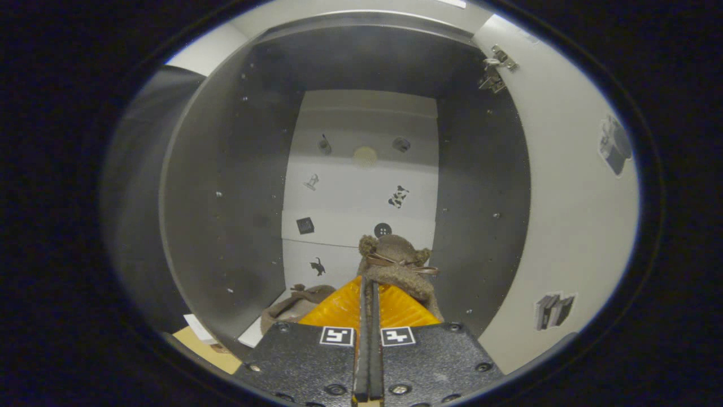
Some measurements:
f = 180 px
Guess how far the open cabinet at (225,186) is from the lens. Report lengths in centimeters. 19.0 cm
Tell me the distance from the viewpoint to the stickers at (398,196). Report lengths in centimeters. 38.2 cm
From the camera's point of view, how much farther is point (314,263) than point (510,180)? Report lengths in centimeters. 21.7 cm
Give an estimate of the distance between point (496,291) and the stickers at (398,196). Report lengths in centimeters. 28.4 cm
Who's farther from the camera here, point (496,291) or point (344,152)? Point (344,152)
